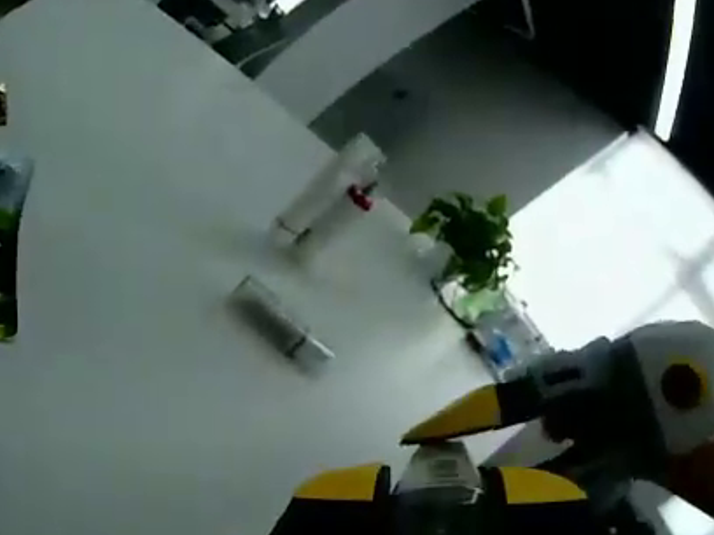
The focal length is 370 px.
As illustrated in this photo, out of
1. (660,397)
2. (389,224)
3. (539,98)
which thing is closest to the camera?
(660,397)

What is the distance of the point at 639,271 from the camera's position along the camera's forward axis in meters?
2.007

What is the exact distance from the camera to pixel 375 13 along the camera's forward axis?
2.425 m

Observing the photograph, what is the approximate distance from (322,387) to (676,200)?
2.898 m

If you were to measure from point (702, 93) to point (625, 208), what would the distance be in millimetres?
1118

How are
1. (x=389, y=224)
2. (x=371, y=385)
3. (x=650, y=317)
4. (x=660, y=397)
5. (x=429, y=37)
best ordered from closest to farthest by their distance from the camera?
(x=660, y=397), (x=371, y=385), (x=389, y=224), (x=650, y=317), (x=429, y=37)

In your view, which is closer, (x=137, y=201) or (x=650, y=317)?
(x=137, y=201)

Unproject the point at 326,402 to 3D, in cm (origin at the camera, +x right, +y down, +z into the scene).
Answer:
(-3.4, 13.3, 35.3)

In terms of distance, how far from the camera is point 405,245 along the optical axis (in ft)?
4.344

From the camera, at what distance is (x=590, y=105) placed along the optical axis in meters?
2.458

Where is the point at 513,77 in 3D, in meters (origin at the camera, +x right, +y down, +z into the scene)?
(1.313, -1.775, 2.856)

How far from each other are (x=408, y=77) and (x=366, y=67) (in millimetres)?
712

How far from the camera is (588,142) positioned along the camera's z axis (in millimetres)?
2406

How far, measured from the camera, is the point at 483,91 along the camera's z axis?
9.676 ft

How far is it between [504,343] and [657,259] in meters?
1.823

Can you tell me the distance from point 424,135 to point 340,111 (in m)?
1.030

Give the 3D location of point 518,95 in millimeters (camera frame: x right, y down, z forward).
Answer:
(1324, -1554, 2789)

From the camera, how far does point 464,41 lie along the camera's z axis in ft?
10.506

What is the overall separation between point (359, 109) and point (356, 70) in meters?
0.694

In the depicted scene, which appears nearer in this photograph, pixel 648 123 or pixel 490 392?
pixel 490 392

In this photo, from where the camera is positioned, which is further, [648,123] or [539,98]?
[539,98]

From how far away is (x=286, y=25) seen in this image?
8.339ft

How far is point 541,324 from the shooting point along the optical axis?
7.491 feet
